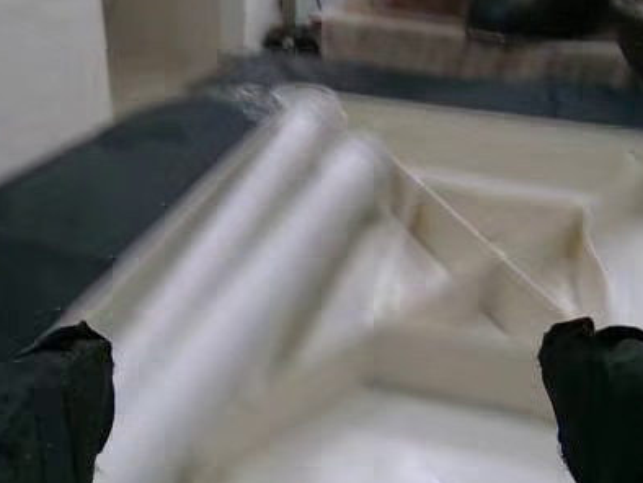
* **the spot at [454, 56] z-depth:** 96 cm
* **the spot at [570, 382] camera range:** 10 cm
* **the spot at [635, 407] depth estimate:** 8 cm
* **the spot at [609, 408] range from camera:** 9 cm
